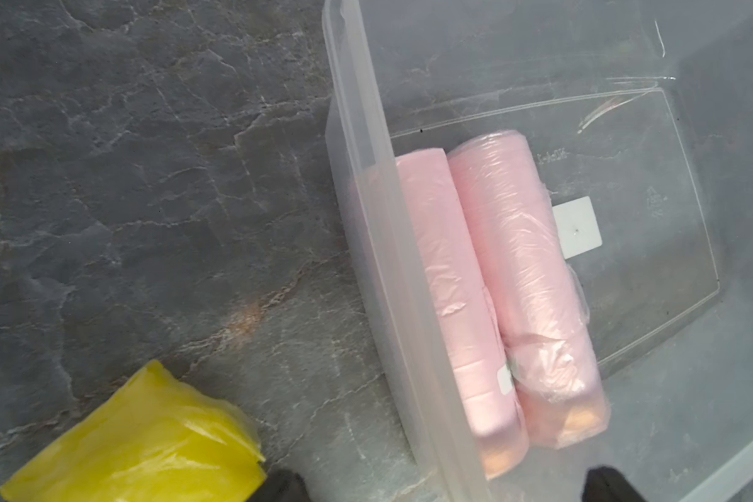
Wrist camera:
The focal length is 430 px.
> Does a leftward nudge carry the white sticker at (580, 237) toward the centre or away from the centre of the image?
toward the centre
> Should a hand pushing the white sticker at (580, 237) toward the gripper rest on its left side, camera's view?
no
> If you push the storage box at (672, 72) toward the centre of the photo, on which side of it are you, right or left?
right
